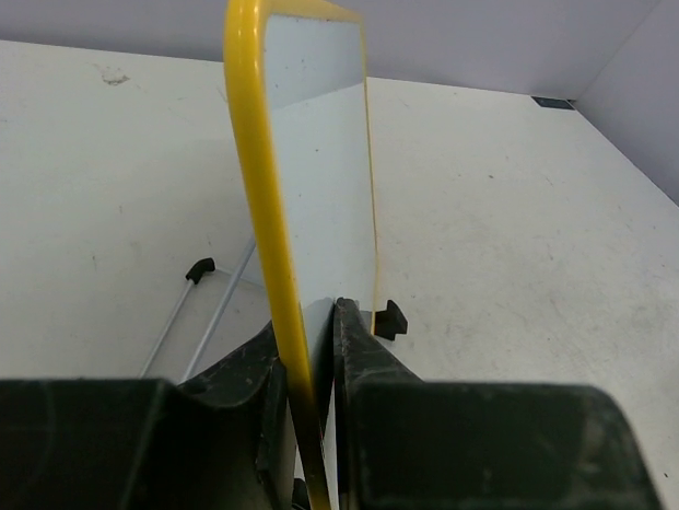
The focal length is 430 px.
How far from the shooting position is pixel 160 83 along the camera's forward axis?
0.471m

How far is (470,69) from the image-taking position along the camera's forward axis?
28.38 inches

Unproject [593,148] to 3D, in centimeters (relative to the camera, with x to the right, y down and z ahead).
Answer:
(44.8, -18.8, 75.8)

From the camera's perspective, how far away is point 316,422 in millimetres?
105

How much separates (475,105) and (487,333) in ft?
1.463

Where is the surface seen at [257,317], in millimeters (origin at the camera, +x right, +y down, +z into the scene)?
(-64, 49, 333)

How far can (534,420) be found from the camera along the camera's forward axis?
33mm

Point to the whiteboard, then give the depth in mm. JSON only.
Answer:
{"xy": [322, 181], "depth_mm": 127}

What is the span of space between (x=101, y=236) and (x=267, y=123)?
31.2cm

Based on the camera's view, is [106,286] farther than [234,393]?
Yes

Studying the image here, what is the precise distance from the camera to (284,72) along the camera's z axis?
88 millimetres

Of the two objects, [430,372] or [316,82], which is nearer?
[316,82]

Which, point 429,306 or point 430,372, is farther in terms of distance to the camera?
point 429,306

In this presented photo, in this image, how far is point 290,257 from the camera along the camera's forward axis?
0.277 feet

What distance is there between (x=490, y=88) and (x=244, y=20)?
0.803m

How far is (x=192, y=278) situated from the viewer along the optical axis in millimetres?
332

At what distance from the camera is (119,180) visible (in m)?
0.371

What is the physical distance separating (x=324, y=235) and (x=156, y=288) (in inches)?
9.28
